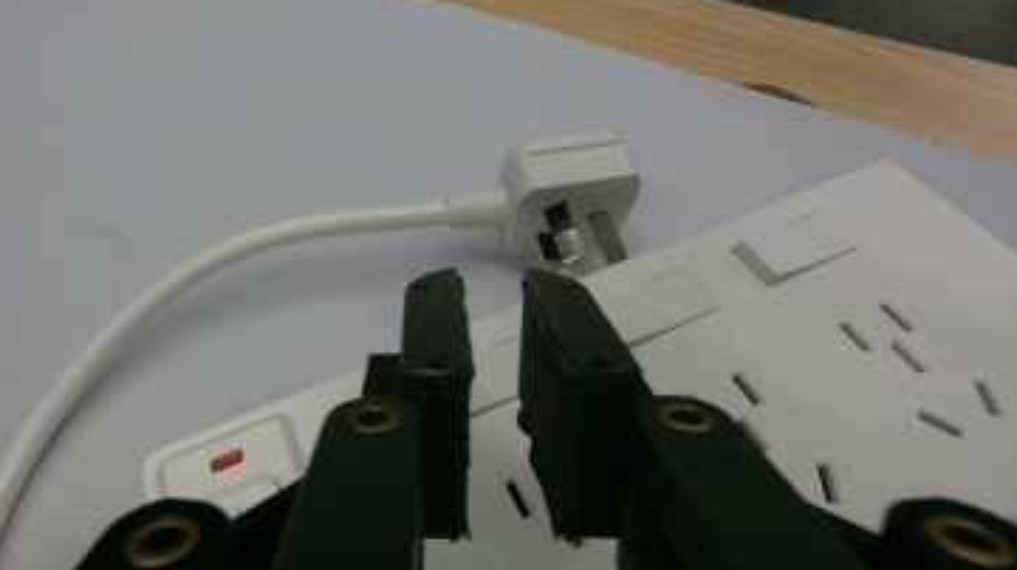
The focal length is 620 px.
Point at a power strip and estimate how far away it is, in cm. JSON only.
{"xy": [834, 317], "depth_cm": 14.4}
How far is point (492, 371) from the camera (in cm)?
13.9
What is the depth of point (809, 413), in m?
0.13
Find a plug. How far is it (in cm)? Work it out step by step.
Position in the image: (569, 187)
Opposite edges: (447, 205), (636, 195)
Size in the image = √((636 - 447)² + (205 - 195)²) = 189 px
Actual size ≈ 5.3 cm
Depth = focal length × actual size / size in the image = 620 × 5.3 / 189 = 17.4 cm
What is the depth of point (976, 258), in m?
0.15
